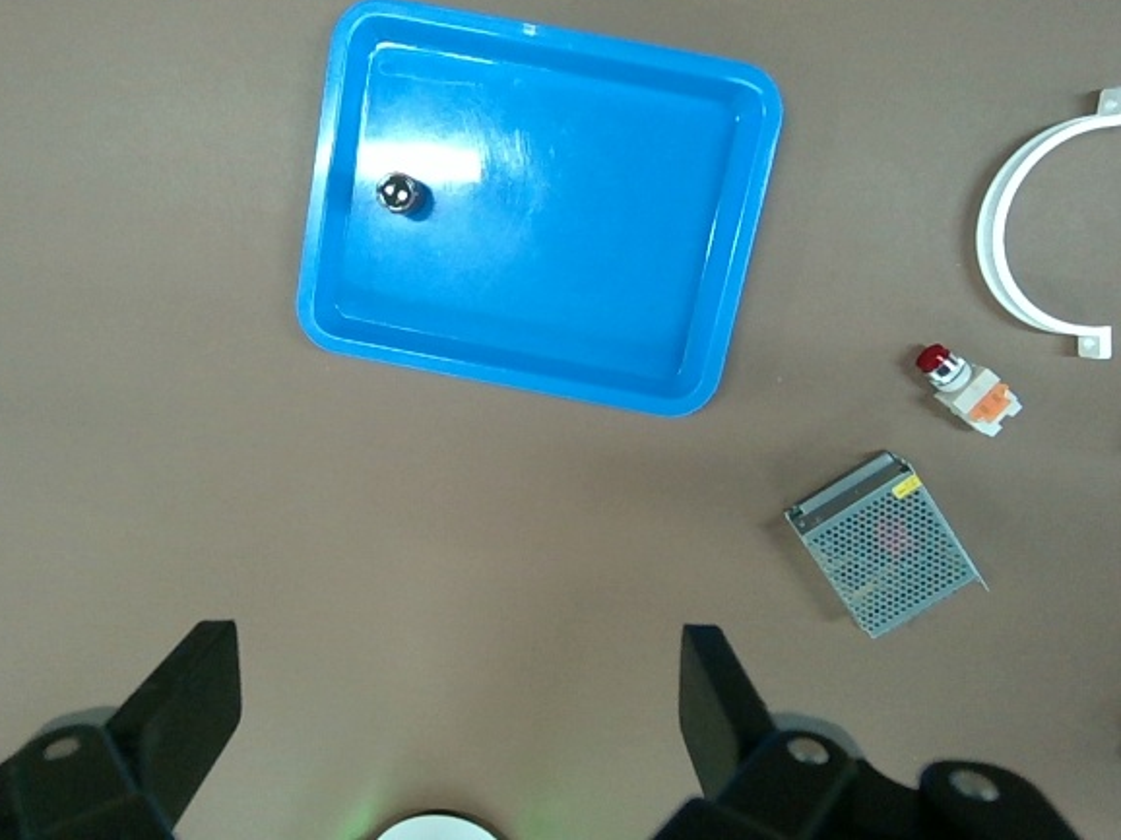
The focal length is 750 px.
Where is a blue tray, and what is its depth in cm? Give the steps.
Position in the image: (571, 257)
Opposite edges: (314, 166), (751, 248)
Span in pixels = sqrt((751 - 314)**2 + (248 - 166)**2) = 445 px
True span ~ 33.4 cm
Depth = focal length * true span / span in pixels = 750 * 33.4 / 445 = 56.3 cm
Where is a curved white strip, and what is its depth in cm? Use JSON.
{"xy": [993, 214], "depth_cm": 55.9}
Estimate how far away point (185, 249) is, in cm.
60.9
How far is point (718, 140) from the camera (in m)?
0.574
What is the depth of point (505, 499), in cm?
63.7
